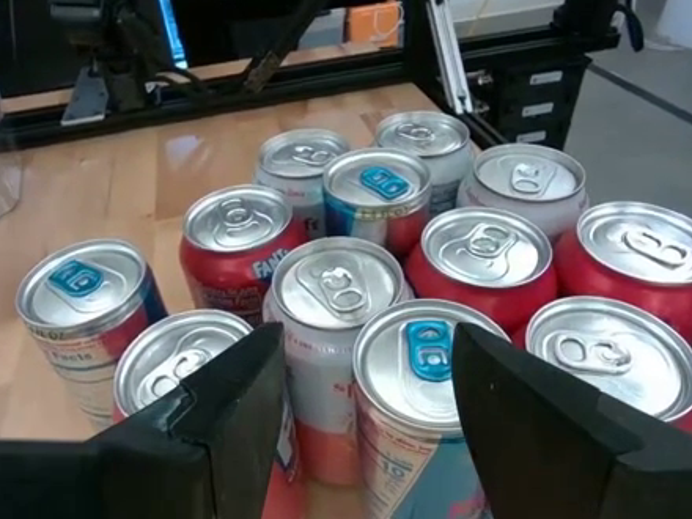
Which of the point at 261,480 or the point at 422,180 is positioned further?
the point at 422,180

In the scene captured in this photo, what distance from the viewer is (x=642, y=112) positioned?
2195 millimetres

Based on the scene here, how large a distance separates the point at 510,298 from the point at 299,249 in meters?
0.090

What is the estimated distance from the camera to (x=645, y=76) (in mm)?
2396

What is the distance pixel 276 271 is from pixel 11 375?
24.0cm

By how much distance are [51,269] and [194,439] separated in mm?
181

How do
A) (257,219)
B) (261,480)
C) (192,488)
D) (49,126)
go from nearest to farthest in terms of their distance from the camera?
(192,488), (261,480), (257,219), (49,126)

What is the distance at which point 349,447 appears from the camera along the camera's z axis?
0.231 m

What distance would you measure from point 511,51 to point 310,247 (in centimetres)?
57.5

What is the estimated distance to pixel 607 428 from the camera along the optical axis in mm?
64

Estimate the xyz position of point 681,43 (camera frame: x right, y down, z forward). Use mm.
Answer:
(1550, -1003, 2462)

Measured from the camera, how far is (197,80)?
636mm

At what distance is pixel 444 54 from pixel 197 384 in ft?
1.950

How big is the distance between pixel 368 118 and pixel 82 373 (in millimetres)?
472

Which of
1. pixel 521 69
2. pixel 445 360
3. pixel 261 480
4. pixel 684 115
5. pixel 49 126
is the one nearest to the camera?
pixel 261 480

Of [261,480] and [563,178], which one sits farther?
[563,178]

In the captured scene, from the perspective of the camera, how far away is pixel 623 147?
2.000m

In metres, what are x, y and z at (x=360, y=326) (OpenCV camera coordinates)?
(0.005, 0.026, 0.196)

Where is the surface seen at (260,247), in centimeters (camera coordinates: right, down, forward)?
(-4.0, -0.5, 23.2)

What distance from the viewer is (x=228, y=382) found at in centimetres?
7.5

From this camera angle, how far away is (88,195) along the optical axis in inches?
19.53

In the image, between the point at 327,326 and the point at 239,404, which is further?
the point at 327,326

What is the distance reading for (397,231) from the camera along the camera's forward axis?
0.240 metres
